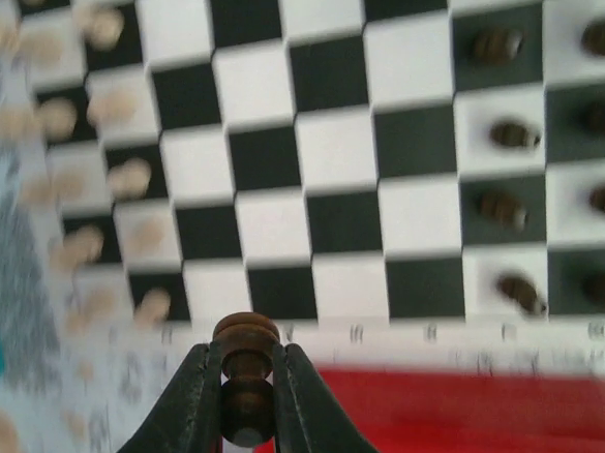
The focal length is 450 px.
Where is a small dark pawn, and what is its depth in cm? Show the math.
Location: (498, 41)
Opposite edges: (498, 28), (498, 64)
Size in the image = 64 - 28 = 36 px
True size ≈ 1.6 cm
Depth = focal length × true size / size in the image = 450 × 1.6 / 36 = 20.0 cm
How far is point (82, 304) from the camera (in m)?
0.283
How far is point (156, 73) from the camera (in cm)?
23.8
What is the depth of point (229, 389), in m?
0.087
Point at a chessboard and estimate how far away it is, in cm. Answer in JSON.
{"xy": [316, 103], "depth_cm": 22.1}
